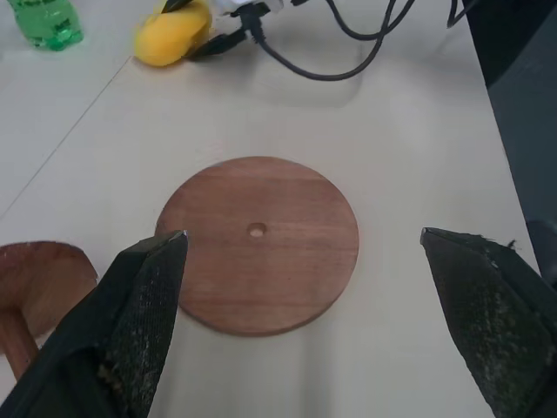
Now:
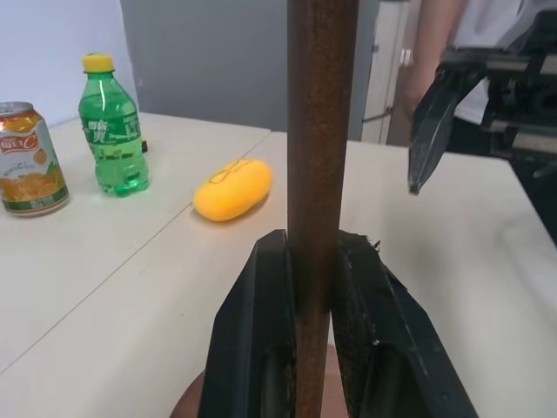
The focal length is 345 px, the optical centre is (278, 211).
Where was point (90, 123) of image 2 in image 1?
out of view
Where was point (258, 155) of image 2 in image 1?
out of view
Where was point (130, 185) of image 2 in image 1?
[63, 36]
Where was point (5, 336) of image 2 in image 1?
out of view
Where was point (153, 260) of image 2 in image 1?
[109, 109]
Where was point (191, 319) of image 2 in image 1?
[157, 153]
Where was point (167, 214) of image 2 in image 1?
[111, 64]
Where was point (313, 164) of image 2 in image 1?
moved
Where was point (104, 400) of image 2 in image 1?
[99, 218]
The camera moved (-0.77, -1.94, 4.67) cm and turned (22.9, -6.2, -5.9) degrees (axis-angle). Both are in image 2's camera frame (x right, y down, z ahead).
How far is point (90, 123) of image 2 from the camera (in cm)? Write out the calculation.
In image 1: out of view, so can't triangulate
Depth by eye ~ 36.6 cm
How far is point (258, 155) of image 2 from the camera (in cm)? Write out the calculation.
In image 1: out of view, so can't triangulate
Depth by eye ~ 53.2 cm
